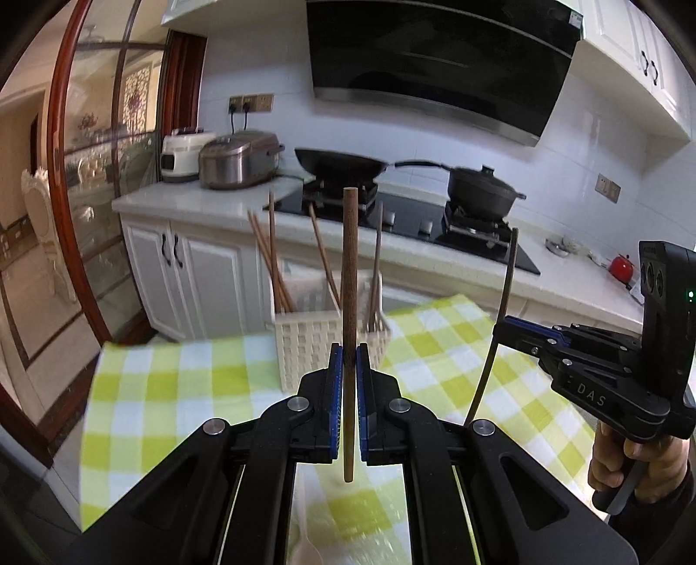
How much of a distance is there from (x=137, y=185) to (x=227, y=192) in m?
0.75

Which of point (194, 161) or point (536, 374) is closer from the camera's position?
point (536, 374)

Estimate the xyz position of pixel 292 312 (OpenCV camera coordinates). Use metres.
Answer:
(-0.073, 0.032, 0.334)

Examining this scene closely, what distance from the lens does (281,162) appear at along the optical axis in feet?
3.70

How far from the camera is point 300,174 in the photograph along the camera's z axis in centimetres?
111.0

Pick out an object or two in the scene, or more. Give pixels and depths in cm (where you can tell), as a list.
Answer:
- dark range hood (435, 60)
- white counter (195, 200): 75.3 cm
- black hob (404, 217): 78.0 cm

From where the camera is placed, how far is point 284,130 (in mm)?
1041

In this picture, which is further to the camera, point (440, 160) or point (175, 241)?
point (440, 160)

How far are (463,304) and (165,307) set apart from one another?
1172mm

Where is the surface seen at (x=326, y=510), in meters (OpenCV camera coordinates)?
(-0.026, 0.244, 0.217)

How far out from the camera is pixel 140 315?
3.928 ft

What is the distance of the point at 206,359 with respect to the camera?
36.9 centimetres

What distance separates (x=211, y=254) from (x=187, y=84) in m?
1.08

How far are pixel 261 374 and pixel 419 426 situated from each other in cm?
34.7

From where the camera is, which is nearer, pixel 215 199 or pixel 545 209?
pixel 215 199

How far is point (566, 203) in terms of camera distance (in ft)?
2.91

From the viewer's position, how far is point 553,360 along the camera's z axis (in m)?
0.12

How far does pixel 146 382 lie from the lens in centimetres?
30.1
